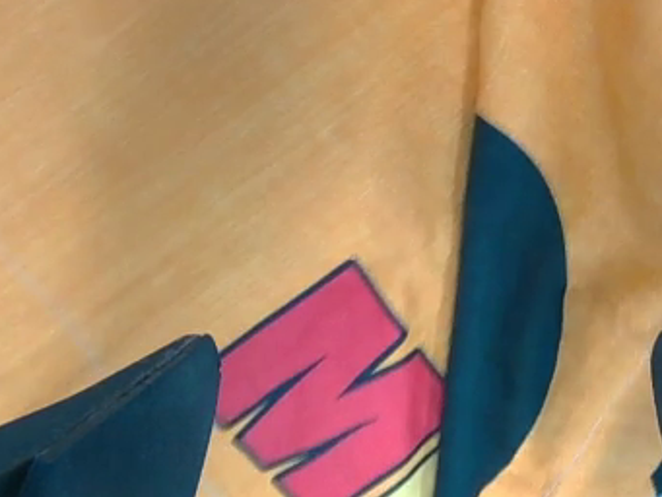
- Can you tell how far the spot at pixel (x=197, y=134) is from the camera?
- 0.249 m
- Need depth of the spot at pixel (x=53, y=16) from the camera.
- 0.239 m
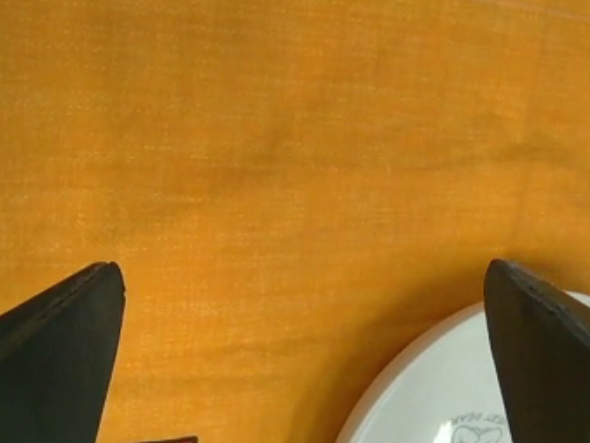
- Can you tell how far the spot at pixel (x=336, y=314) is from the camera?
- 0.290 m
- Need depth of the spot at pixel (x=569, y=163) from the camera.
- 0.320 m
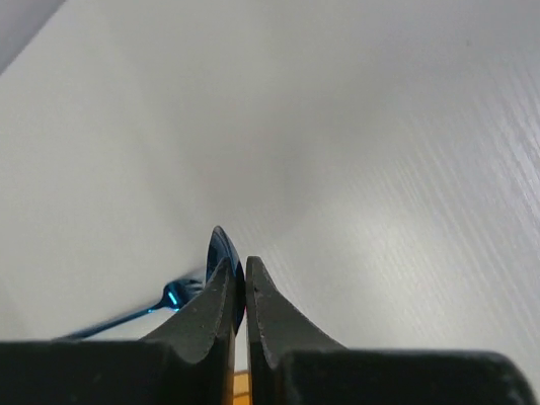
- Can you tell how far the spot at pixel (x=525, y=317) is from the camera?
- 0.197 m
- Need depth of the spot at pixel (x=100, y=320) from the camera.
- 0.314 m
